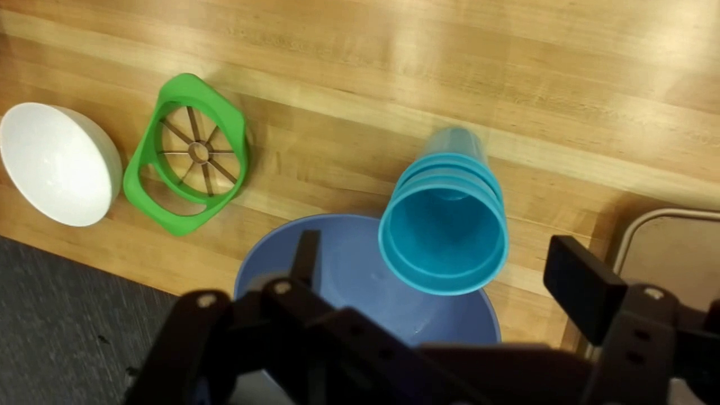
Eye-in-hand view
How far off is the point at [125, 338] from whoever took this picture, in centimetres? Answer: 231.1 cm or so.
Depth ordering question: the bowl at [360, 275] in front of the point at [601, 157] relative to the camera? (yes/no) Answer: No
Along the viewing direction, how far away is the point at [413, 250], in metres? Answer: Close to 0.288 m.
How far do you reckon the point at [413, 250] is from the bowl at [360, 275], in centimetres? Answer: About 19.1 cm, straight-line.
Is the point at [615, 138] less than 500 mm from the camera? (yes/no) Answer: Yes
